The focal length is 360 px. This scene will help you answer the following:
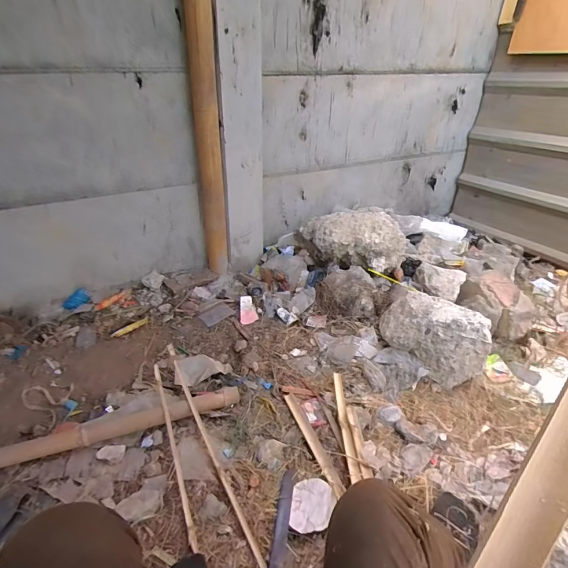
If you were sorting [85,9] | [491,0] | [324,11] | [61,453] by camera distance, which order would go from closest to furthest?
[61,453] < [85,9] < [324,11] < [491,0]

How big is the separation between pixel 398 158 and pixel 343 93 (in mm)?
489

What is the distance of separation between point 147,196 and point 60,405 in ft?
2.52

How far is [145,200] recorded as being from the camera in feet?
4.53

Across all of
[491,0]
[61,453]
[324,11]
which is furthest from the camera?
[491,0]

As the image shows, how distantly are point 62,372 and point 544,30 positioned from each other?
2302mm

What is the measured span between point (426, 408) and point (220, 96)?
123.6 cm

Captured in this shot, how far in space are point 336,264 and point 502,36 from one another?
53.07 inches

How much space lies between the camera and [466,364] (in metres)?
1.12

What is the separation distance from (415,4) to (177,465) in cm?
187.3

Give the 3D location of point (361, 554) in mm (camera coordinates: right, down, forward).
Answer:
(89, 308, 411)

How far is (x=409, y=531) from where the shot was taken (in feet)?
1.41

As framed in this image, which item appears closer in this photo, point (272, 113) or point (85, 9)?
point (85, 9)

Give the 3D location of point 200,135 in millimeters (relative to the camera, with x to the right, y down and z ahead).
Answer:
(-306, -543, 1322)

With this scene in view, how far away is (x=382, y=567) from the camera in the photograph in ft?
1.30

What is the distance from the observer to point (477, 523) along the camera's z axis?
0.82 m

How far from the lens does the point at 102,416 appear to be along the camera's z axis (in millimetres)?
1003

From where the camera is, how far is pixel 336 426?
1023mm

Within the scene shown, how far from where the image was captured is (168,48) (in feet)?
3.71

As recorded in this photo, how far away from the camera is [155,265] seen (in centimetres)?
154.9

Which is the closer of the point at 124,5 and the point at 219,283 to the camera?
the point at 124,5

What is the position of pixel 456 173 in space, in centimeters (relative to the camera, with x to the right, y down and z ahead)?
(100.2, -64.5, 210.5)

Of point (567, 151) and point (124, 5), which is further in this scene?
point (567, 151)
